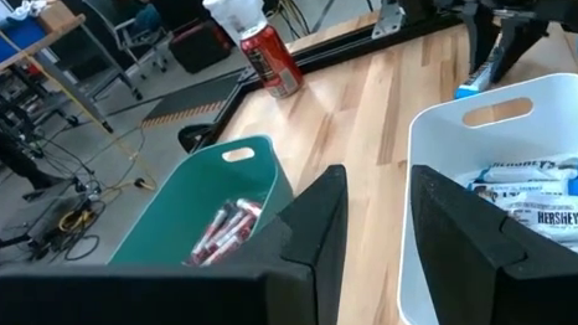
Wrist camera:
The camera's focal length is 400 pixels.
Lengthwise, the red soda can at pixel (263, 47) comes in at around 12 centimeters.
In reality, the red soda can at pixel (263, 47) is 6 centimeters wide.
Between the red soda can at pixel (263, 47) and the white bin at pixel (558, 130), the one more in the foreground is the white bin.
